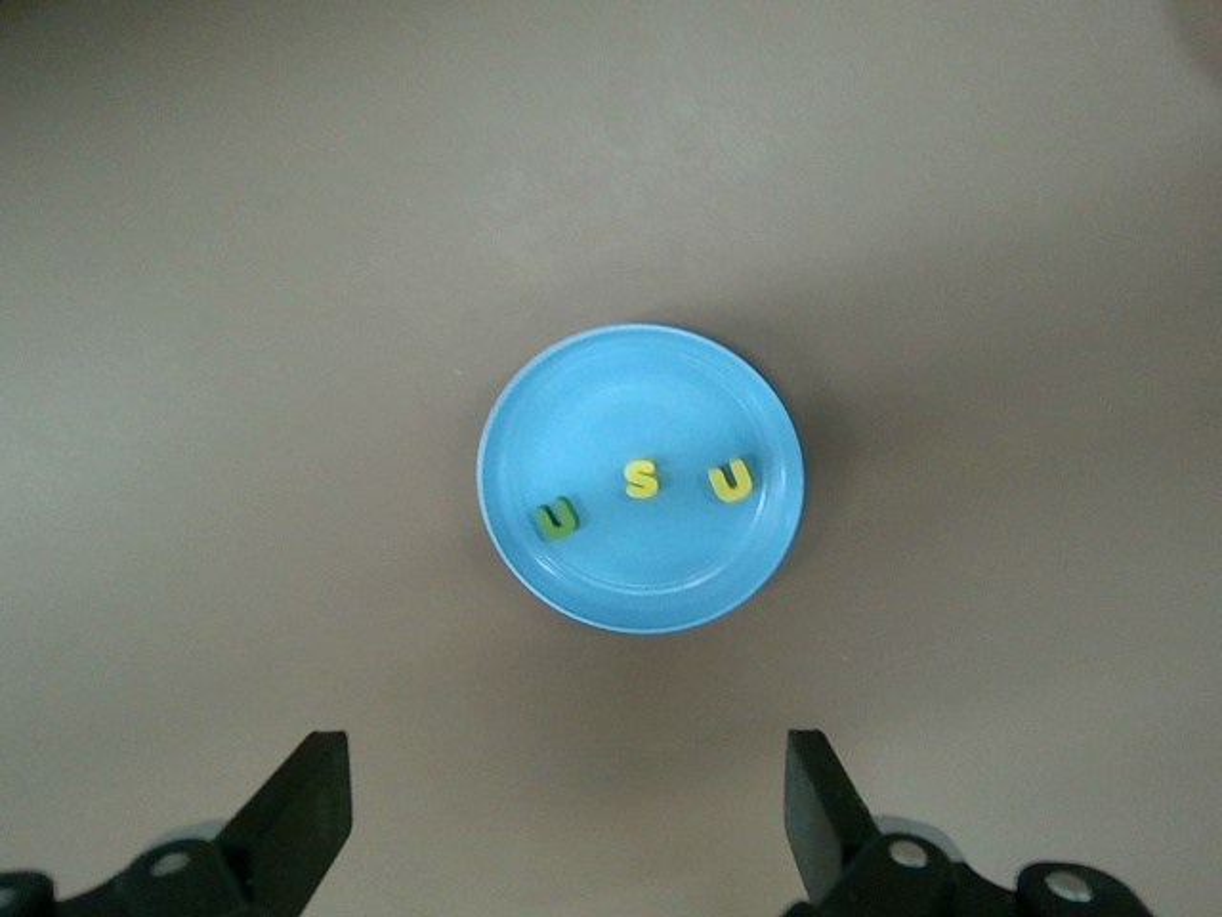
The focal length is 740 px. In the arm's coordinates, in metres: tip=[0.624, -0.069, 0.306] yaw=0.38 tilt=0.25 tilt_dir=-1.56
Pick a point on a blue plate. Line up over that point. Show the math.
Blue plate: at (640, 574)
Spot straight below the gripper: (645, 409)
Gap right in the image ≈ -0.004 m
Gap up in the image ≈ -0.108 m
Image right, in the arm's axes = (cos(yaw), sin(yaw)) = (cos(0.38), sin(0.38)) = (0.929, 0.371)
Image up, in the arm's axes = (-sin(yaw), cos(yaw)) = (-0.371, 0.929)
Move = gap right × image right + gap up × image up = -0.004 × (0.929, 0.371) + (-0.108) × (-0.371, 0.929) = (0.036, -0.102) m
Goal = tip + move = (0.624, -0.069) + (0.036, -0.102) = (0.660, -0.171) m
Length of the move = √(0.036² + (-0.102)²) = 0.108 m
Already lined up (within 0.02 m)? 0.108 ≥ 0.02, so no
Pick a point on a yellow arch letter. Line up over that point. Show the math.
Yellow arch letter: at (730, 480)
Spot straight below the gripper: (645, 409)
Gap right in the image ≈ 0.052 m
Gap up in the image ≈ -0.045 m
Image right, in the arm's axes = (cos(yaw), sin(yaw)) = (cos(0.38), sin(0.38)) = (0.929, 0.371)
Image up, in the arm's axes = (-sin(yaw), cos(yaw)) = (-0.371, 0.929)
Move = gap right × image right + gap up × image up = 0.052 × (0.929, 0.371) + (-0.045) × (-0.371, 0.929) = (0.065, -0.023) m
Goal = tip + move = (0.624, -0.069) + (0.065, -0.023) = (0.689, -0.092) m
Length of the move = √(0.065² + (-0.023)²) = 0.069 m
Already lined up (within 0.02 m)? 0.069 ≥ 0.02, so no
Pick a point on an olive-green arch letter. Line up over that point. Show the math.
Olive-green arch letter: at (556, 518)
Spot straight below the gripper: (645, 409)
Gap right in the image ≈ -0.058 m
Gap up in the image ≈ -0.072 m
Image right, in the arm's axes = (cos(yaw), sin(yaw)) = (cos(0.38), sin(0.38)) = (0.929, 0.371)
Image up, in the arm's axes = (-sin(yaw), cos(yaw)) = (-0.371, 0.929)
Move = gap right × image right + gap up × image up = -0.058 × (0.929, 0.371) + (-0.072) × (-0.371, 0.929) = (-0.027, -0.088) m
Goal = tip + move = (0.624, -0.069) + (-0.027, -0.088) = (0.597, -0.157) m
Length of the move = √((-0.027)² + (-0.088)²) = 0.092 m
Already lined up (within 0.02 m)? 0.092 ≥ 0.02, so no
